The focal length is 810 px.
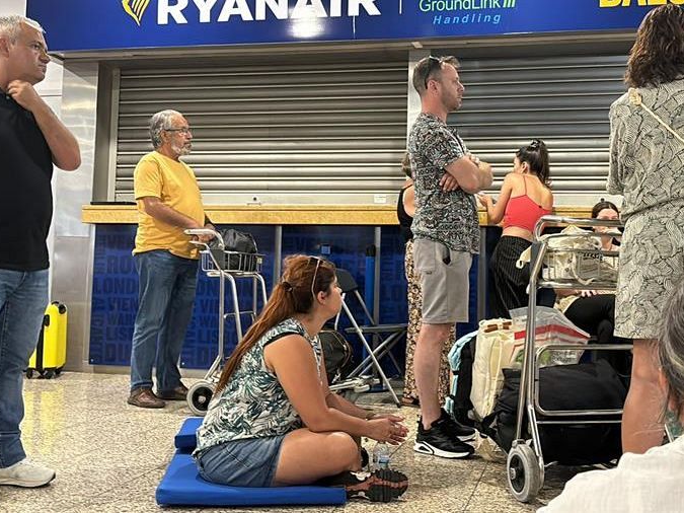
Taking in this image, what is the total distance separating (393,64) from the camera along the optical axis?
6365mm

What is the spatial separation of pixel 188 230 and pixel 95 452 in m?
1.46

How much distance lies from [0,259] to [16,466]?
75 centimetres

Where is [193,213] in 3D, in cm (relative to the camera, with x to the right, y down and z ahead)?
(-88, -26, 479)

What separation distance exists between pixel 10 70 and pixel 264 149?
392 cm

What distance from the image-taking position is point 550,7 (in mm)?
5613

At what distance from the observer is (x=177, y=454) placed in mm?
3079

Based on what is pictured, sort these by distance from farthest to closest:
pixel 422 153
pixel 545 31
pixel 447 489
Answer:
1. pixel 545 31
2. pixel 422 153
3. pixel 447 489

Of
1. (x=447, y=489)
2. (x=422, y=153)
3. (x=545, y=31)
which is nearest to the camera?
(x=447, y=489)

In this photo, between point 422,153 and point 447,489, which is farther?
point 422,153

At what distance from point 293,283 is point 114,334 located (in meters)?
3.68

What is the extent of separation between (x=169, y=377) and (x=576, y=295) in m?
2.37

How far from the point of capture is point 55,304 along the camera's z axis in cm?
598

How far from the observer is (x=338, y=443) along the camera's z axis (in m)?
2.60

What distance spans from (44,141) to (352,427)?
1449mm

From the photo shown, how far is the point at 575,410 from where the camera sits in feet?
9.71

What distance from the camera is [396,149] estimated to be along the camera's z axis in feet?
20.9

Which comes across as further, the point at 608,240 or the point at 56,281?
the point at 56,281

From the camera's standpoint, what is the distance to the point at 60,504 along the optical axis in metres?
2.59

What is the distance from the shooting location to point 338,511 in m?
2.55

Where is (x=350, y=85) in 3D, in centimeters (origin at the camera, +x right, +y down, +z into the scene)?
(6, -136, 646)

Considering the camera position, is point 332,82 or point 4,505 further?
point 332,82

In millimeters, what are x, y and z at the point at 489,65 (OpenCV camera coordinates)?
(1119, -1446, 6171)
